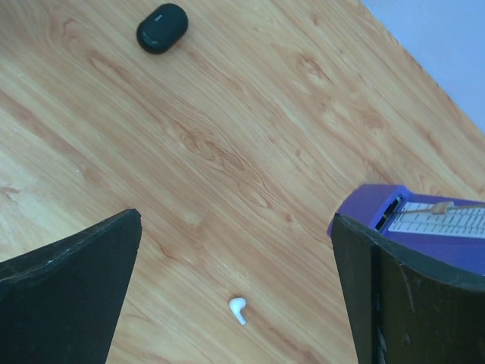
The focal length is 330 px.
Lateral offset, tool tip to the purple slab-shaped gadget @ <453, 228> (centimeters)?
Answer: Right: 19.4 centimetres
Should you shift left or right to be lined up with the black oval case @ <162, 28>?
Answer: Left
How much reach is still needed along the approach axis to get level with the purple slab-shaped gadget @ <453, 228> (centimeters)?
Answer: 7.4 centimetres
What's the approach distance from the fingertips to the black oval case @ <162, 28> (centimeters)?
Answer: 27.2 centimetres
